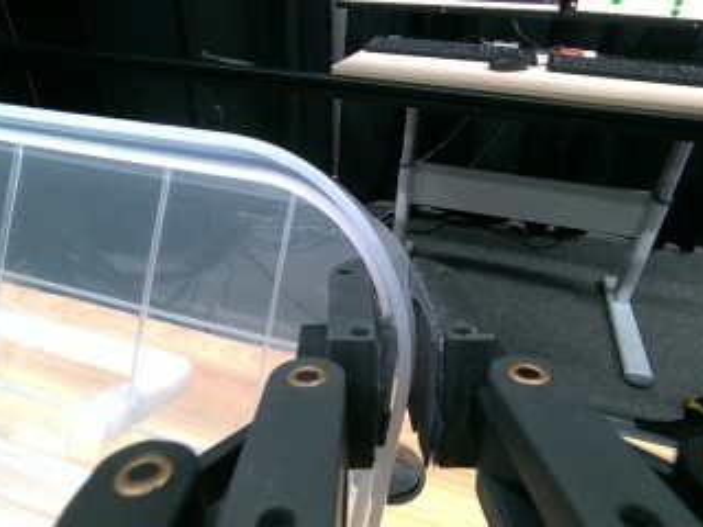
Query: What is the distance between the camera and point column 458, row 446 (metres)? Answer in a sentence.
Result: Point column 458, row 446 is at a depth of 0.081 metres.
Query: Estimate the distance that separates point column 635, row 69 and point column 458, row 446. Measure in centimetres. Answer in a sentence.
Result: The Euclidean distance from point column 635, row 69 to point column 458, row 446 measures 131.4 centimetres.
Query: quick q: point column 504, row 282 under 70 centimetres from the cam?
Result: No
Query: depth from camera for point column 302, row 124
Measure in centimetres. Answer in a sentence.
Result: From the viewpoint of this photo, point column 302, row 124 is 200.6 centimetres away.
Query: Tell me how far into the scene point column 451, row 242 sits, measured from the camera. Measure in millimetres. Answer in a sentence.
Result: From the lens, point column 451, row 242 is about 1917 millimetres away.
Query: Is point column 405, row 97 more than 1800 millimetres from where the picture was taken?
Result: No
